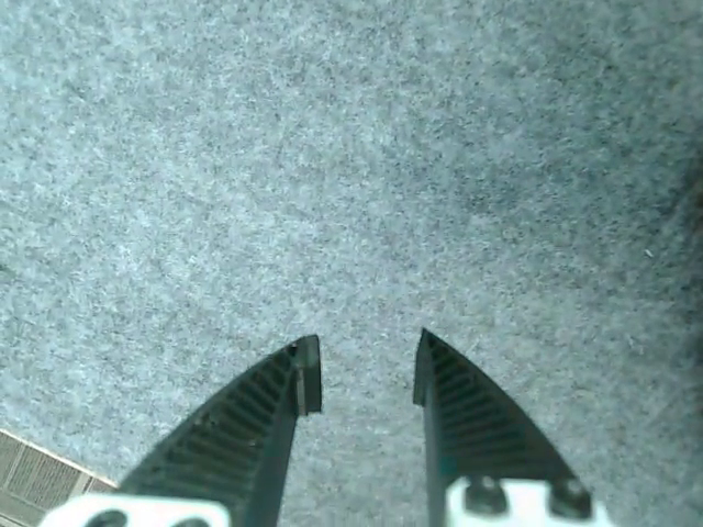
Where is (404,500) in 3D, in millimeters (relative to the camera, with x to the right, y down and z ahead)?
(26, 111, 234)

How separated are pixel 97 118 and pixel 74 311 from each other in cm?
8.2

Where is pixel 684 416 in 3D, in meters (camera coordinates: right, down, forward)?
(0.145, 0.065, 0.214)

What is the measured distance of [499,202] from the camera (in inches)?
7.47

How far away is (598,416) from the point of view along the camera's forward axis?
8.47 inches

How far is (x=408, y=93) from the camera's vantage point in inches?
7.08

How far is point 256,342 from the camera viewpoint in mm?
213

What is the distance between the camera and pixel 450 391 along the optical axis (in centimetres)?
10.7

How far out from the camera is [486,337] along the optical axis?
0.207m

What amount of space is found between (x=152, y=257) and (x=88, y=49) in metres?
0.080

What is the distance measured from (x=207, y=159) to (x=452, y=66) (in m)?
0.097

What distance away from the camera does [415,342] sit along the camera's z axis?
8.24 inches

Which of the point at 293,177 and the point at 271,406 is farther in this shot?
the point at 293,177

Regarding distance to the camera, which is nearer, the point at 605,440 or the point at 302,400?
the point at 302,400

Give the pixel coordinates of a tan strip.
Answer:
(32, 483)

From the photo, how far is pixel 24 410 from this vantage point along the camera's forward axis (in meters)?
0.227

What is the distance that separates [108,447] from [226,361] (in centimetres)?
7.5

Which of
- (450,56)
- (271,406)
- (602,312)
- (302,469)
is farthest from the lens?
(302,469)
